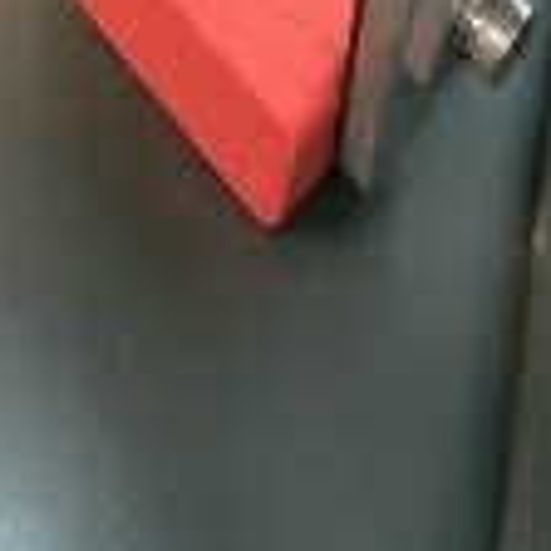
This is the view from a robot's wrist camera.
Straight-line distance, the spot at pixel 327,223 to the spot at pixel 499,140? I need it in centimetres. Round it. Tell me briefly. Around 4 cm.
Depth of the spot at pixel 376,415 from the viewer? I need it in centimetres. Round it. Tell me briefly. Maybe 13 cm.
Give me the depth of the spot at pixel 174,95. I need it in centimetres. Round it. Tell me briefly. Estimated at 14 cm.
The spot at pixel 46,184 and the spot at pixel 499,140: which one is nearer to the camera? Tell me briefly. The spot at pixel 46,184, by the look of it.
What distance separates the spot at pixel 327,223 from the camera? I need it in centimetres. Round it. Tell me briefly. Close to 14 cm.
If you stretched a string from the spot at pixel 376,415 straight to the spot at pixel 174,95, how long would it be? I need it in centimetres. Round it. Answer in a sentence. That's roughly 5 cm.
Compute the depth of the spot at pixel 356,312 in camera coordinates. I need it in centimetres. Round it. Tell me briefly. Roughly 14 cm.
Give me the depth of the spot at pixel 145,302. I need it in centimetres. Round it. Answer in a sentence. I'd say 13 cm.
